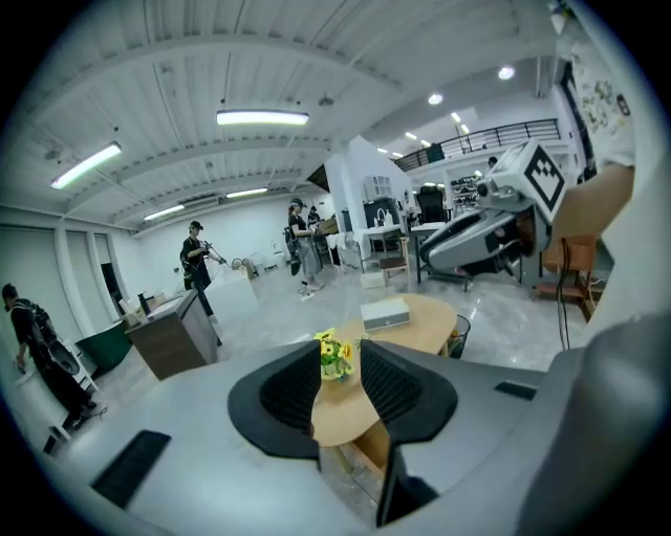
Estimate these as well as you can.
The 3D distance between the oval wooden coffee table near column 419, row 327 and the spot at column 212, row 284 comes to 10 ft.
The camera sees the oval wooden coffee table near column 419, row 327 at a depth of 2 ft.
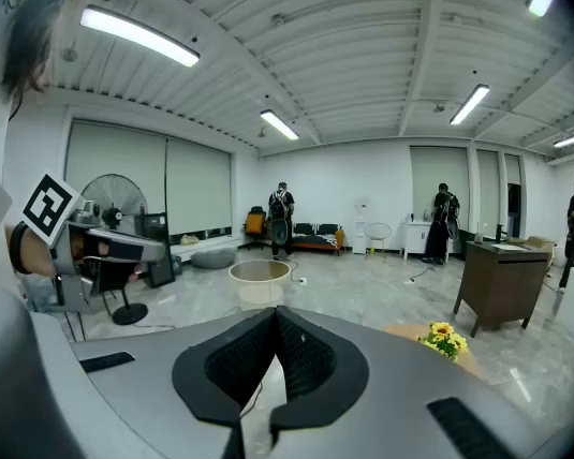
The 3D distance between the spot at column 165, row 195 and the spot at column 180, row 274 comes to 5 ft.
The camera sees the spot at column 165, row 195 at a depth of 8 ft.
